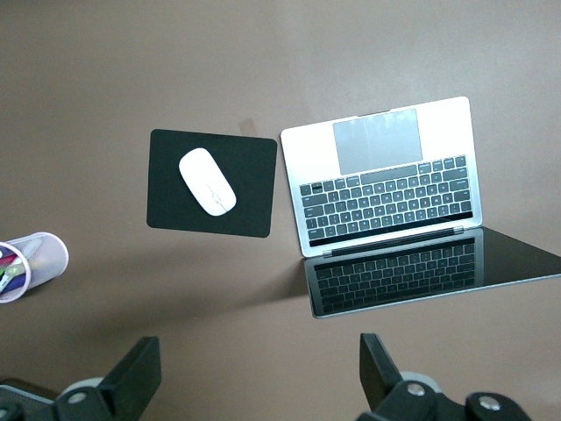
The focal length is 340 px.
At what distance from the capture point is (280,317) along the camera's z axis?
0.585m

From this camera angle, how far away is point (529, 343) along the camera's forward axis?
58.6 cm

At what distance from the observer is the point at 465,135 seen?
538mm

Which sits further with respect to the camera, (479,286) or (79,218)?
(79,218)

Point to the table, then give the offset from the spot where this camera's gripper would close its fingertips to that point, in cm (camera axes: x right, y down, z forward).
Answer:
[259, 373], offset (-3.1, 21.8, 43.3)

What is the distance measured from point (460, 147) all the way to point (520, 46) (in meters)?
0.177

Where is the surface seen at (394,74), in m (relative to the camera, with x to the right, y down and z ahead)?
(0.176, -0.220, 0.533)

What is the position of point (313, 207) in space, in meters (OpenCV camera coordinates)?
(0.049, -0.011, 0.554)

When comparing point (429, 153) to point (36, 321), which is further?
point (36, 321)

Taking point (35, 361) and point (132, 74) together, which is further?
point (35, 361)

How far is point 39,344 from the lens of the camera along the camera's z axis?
595 millimetres

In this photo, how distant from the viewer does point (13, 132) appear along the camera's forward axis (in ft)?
1.803

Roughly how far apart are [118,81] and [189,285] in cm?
35.2

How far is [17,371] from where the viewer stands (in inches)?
23.68

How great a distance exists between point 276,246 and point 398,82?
32.8 centimetres

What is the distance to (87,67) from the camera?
1.760 feet

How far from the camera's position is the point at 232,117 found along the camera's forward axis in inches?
21.40

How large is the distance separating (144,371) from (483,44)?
0.630m
